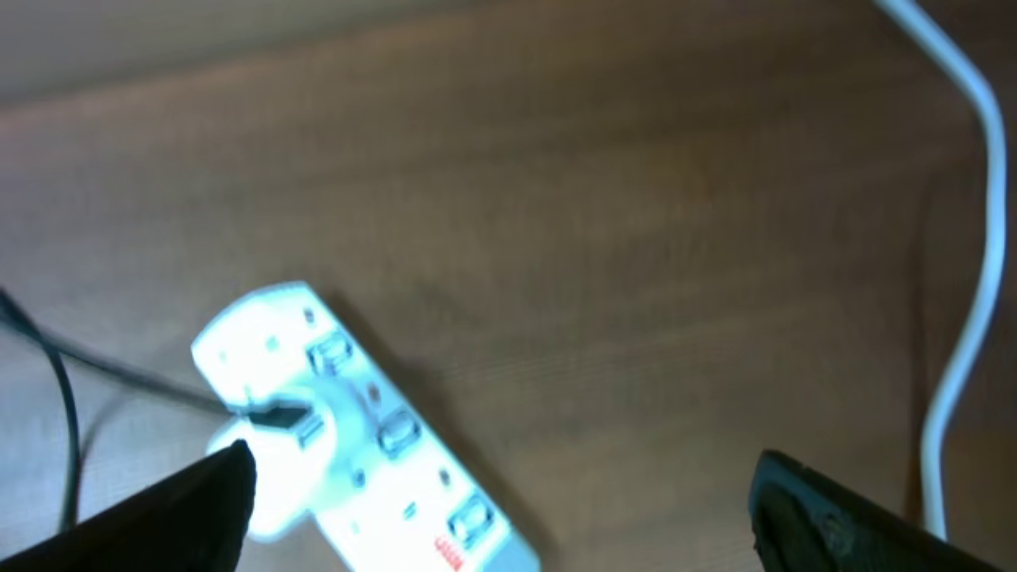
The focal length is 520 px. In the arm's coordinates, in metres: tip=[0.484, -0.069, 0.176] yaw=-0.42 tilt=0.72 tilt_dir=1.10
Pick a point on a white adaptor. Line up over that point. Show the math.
White adaptor: at (358, 467)
Spot straight below the gripper: (488, 451)
Error right in the image ≈ -0.063 m
Error up in the image ≈ -0.007 m
Image right, in the arm's axes = (cos(yaw), sin(yaw)) = (cos(-0.42), sin(-0.42)) = (0.913, -0.408)
Image up, in the arm's axes = (-sin(yaw), cos(yaw)) = (0.408, 0.913)
Move = error right × image right + error up × image up = -0.063 × (0.913, -0.408) + (-0.007) × (0.408, 0.913) = (-0.060, 0.019) m
New position = tip + move = (0.484, -0.069) + (-0.060, 0.019) = (0.424, -0.050) m
Length of the move = √((-0.060)² + 0.019²) = 0.063 m
Lined up before moving (within 0.02 m)? 0.063 ≥ 0.02, so no
